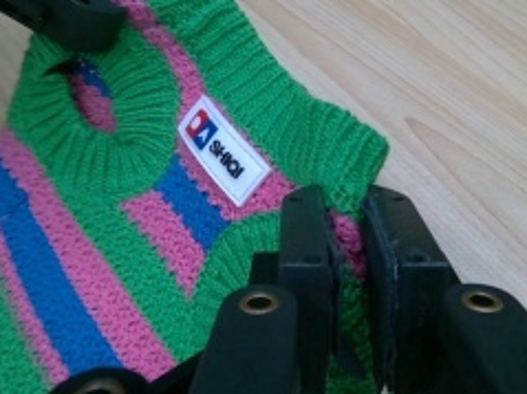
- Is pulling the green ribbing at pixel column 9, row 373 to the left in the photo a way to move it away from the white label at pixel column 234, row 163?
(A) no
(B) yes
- B
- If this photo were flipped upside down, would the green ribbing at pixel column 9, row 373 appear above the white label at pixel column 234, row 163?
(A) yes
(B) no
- A
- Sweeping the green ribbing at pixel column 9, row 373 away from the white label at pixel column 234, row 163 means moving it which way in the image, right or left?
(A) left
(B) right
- A
